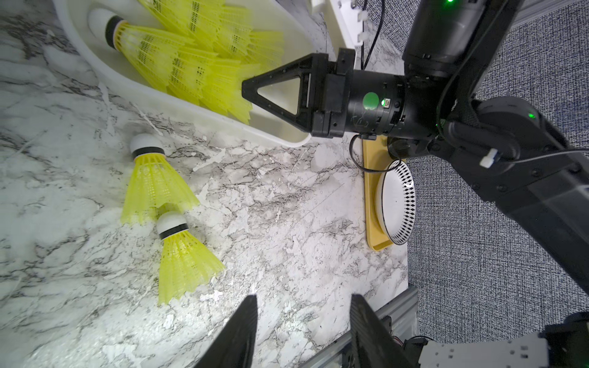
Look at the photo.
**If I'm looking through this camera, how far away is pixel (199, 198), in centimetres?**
24.7 centimetres

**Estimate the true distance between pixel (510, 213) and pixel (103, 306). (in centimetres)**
37.5 centimetres

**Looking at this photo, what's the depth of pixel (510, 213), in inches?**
7.1 inches

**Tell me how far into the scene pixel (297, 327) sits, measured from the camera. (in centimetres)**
34.1 centimetres

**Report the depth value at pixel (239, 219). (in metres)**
0.279 metres

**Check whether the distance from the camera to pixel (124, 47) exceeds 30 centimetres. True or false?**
False

